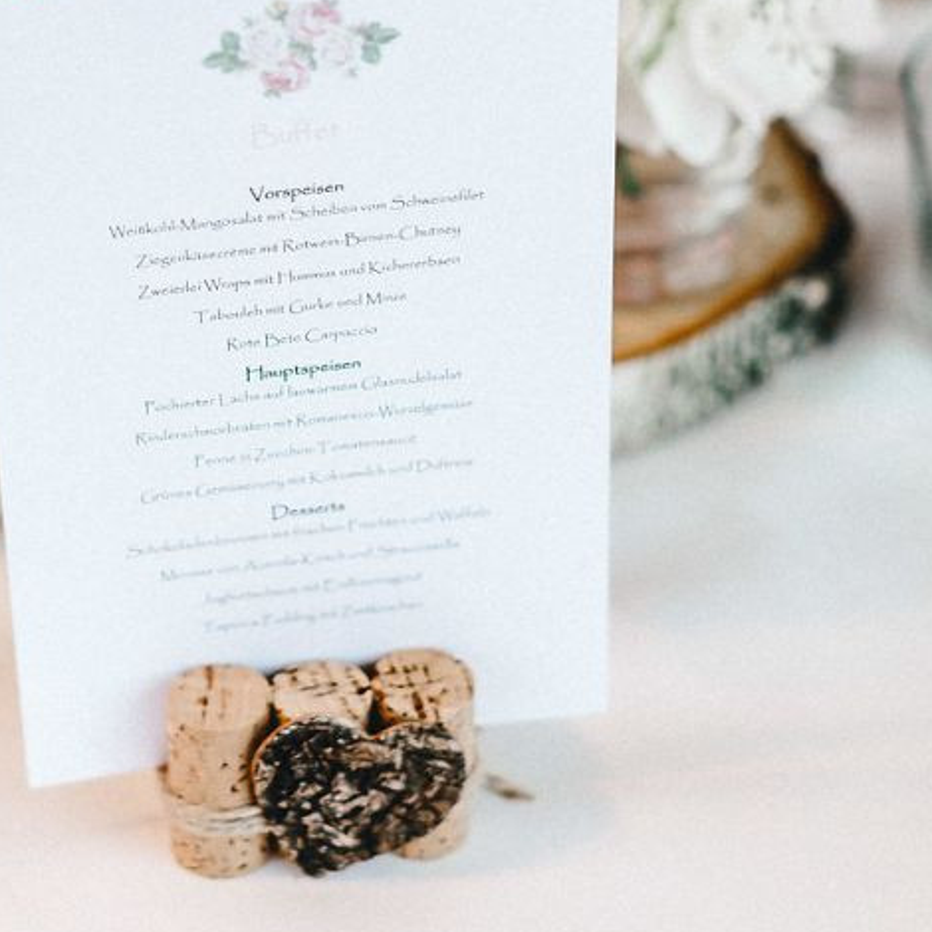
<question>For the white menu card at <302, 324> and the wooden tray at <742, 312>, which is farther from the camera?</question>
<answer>The wooden tray is more distant.</answer>
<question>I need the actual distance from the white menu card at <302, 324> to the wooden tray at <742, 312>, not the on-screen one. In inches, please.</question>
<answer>About 8.5 inches.</answer>
